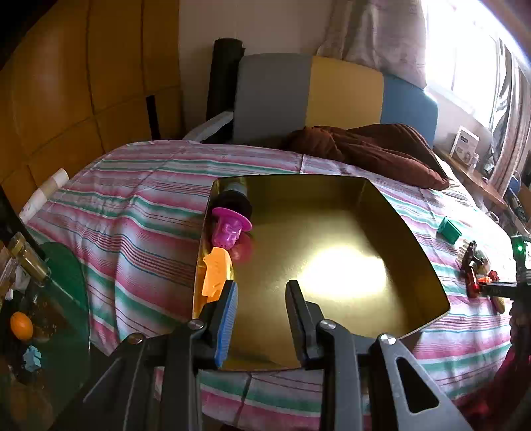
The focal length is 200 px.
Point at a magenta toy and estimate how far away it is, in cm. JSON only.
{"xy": [231, 223], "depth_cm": 25.7}
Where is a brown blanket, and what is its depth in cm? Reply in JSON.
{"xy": [395, 152], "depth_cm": 46.9}
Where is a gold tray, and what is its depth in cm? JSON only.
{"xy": [329, 232], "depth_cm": 30.8}
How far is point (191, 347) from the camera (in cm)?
6.1
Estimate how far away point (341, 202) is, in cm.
36.1
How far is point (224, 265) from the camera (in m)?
0.219
